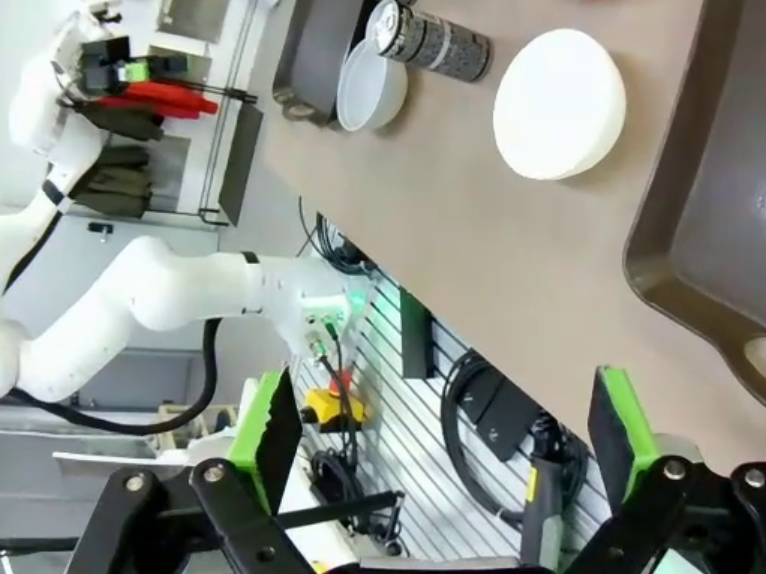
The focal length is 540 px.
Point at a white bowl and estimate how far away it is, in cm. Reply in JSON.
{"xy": [374, 81], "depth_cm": 62.7}
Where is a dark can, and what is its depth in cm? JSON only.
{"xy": [420, 39], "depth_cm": 45.8}
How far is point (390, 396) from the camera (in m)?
0.841
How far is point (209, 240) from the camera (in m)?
4.737
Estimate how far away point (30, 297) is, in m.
3.917
